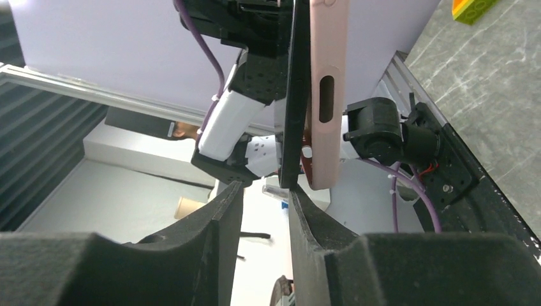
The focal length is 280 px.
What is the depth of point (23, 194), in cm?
257.2
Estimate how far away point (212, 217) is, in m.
0.092
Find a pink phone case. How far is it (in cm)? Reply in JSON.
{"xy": [327, 115], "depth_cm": 11.8}
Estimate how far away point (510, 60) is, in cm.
34.9
